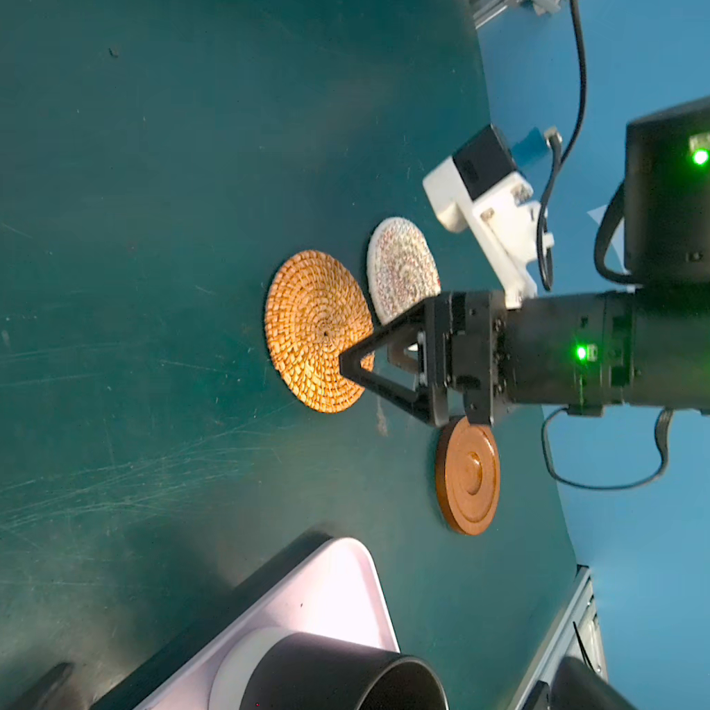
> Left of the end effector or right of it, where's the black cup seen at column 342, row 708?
Right
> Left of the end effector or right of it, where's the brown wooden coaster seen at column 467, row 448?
Right
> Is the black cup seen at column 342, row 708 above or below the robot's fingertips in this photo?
Below
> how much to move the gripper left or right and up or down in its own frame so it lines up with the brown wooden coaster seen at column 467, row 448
5.9 inches right / 5.7 inches down
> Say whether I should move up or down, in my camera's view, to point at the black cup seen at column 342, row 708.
Down
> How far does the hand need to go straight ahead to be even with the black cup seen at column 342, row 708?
2.4 inches
